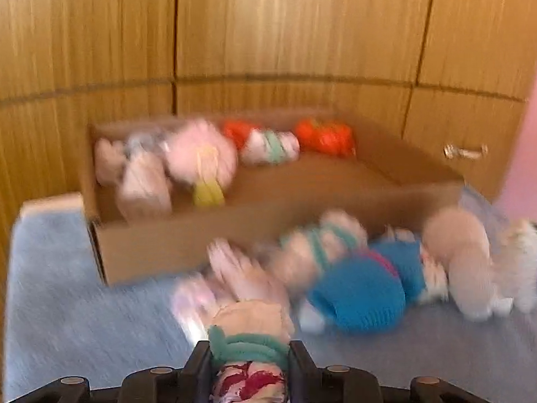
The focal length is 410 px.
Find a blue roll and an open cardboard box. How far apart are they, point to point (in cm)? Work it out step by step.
Blue roll: at (357, 294), depth ≈ 24.5 cm
Open cardboard box: at (254, 226), depth ≈ 29.6 cm
Offset across the image ≈ 7.6 cm
Depth offset = 29.6 - 24.5 = 5.1 cm
Straight-line distance = √(offset across the image² + depth offset²) = √(7.6² + 5.1²) = 9.2 cm
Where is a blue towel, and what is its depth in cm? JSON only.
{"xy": [78, 320], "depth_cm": 25.8}
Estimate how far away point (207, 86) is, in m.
0.47
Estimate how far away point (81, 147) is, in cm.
38.4
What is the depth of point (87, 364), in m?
0.23
